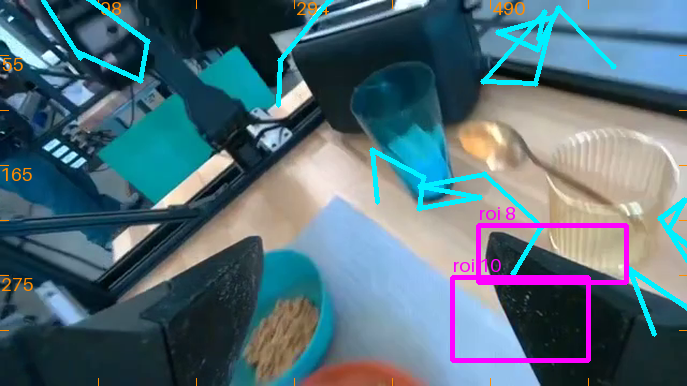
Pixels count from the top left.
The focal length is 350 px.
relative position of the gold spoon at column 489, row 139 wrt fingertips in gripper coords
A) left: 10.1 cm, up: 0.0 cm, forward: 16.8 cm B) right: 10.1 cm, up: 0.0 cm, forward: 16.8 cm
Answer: B)
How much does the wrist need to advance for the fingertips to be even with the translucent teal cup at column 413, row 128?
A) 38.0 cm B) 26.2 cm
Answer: B)
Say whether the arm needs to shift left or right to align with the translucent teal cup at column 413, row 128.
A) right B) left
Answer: A)
